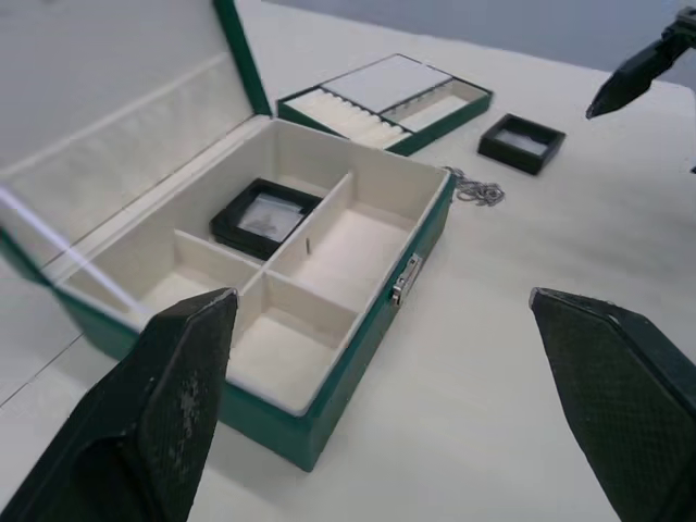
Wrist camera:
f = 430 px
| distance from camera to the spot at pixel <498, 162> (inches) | 17 |
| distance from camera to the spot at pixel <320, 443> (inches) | 9 |
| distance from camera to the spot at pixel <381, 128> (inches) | 18 |
